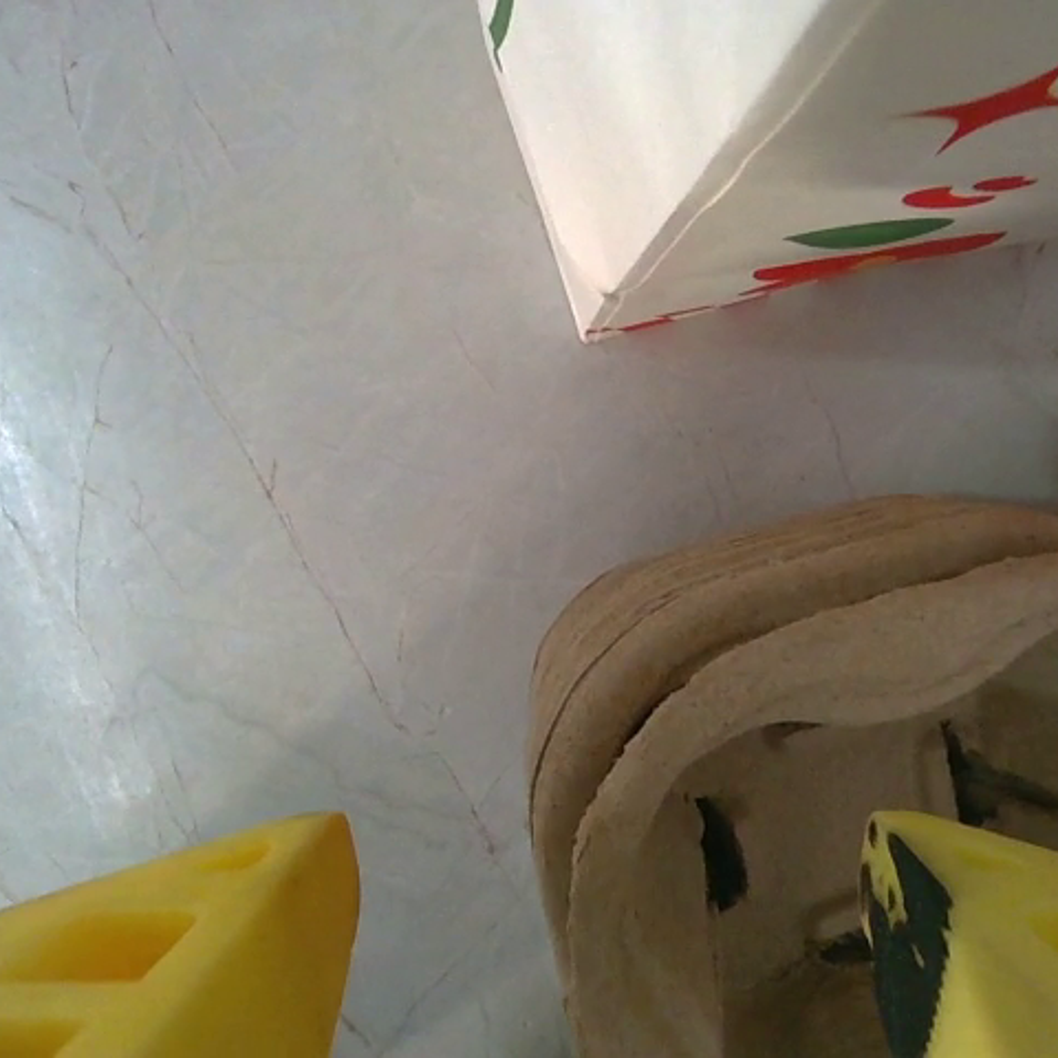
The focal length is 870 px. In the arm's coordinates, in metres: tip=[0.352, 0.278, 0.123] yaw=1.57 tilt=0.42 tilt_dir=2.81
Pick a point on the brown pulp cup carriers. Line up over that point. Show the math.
Brown pulp cup carriers: at (783, 662)
Spot straight below the gripper: (602, 837)
Offset right in the image ≈ 0.021 m
Offset up in the image ≈ 0.020 m
Image right, in the arm's axes = (cos(yaw), sin(yaw)) = (cos(1.57), sin(1.57)) = (0.001, 1.000)
Image up, in the arm's axes = (-sin(yaw), cos(yaw)) = (-1.000, 0.001)
Move = offset right * image right + offset up * image up = 0.021 * (0.001, 1.000) + 0.020 * (-1.000, 0.001) = (-0.020, 0.021) m
New position = tip + move = (0.352, 0.278) + (-0.020, 0.021) = (0.332, 0.299) m
Length of the move = sqrt((-0.020)^2 + 0.021^2) = 0.029 m
Lined up already (within 0.02 m)? 0.029 >= 0.02, so no
